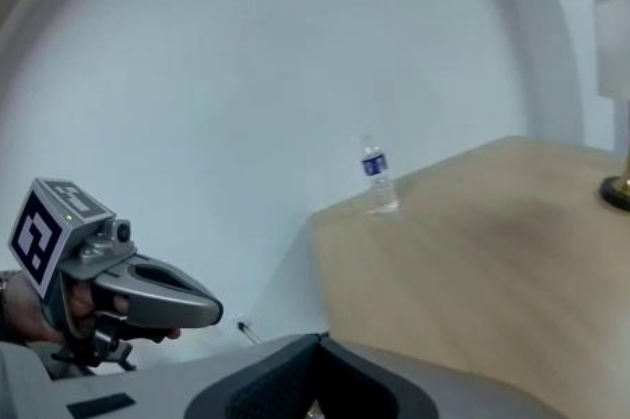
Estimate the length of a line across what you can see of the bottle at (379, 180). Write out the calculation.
True size: about 20.0 cm
Endpoints: (372, 138), (385, 211)
Size in the image = sqrt((385 - 372)^2 + (211 - 138)^2) = 74 px
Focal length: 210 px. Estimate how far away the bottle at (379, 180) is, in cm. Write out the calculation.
Depth = focal length * true size / size in the image = 210 * 20.0 / 74 = 56.8 cm
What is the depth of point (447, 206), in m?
0.477
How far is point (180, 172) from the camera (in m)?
0.680
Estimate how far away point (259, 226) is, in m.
0.801
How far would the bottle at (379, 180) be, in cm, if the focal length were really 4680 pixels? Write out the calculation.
Depth = focal length * true size / size in the image = 4680 * 20.0 / 74 = 1264.9 cm
